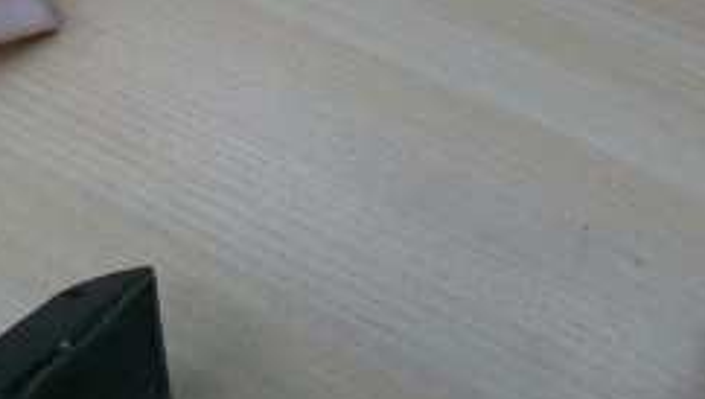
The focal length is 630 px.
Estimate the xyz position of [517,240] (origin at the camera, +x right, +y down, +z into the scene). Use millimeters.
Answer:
(30, 8, 114)

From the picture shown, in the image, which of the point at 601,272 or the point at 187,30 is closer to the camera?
the point at 601,272

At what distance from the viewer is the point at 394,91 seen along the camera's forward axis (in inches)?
5.22

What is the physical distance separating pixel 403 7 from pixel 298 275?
0.067m

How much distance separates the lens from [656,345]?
102 millimetres

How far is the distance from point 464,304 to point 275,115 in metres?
0.055

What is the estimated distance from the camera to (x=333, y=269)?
0.114 meters

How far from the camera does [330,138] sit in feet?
0.420

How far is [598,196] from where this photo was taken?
0.117m

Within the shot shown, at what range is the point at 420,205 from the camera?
0.390 ft

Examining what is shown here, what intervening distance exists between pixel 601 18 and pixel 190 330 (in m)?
0.107

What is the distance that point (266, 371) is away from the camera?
0.105m

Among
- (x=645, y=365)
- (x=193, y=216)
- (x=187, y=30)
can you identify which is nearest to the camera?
(x=645, y=365)

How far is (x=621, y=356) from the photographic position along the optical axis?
10.1 cm

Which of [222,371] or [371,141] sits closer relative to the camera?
[222,371]

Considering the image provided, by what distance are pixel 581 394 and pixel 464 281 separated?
2.7 cm

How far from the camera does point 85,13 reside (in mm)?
149

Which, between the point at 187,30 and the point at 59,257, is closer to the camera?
the point at 59,257

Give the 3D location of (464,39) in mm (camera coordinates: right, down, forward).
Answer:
(25, -34, 138)

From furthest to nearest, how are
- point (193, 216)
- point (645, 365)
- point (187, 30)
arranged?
point (187, 30) > point (193, 216) > point (645, 365)

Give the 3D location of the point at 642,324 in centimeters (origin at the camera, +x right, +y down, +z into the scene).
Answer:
(5.0, 2.2, 10.4)

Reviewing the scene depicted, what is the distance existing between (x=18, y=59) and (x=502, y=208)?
0.349 ft
